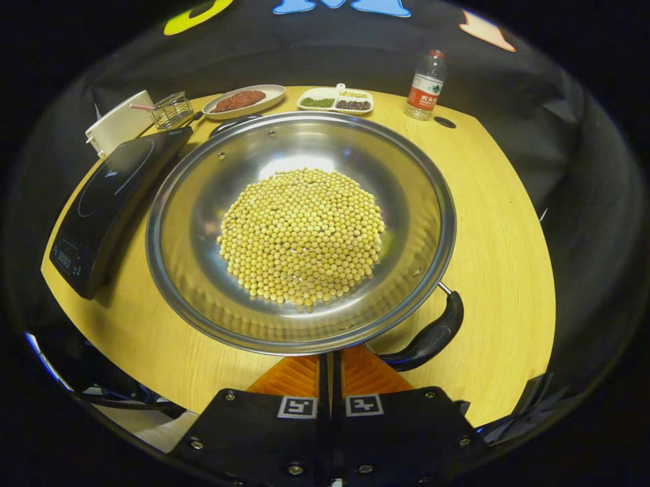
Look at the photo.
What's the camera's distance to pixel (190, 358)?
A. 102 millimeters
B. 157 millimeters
B.
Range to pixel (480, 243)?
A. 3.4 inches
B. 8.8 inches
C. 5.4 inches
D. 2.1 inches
B.
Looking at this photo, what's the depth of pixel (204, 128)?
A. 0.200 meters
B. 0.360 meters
B.
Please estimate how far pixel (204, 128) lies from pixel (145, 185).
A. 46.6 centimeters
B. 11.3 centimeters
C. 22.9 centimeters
C.
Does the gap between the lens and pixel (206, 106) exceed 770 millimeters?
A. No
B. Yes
A.
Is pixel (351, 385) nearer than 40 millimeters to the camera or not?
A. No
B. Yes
A.
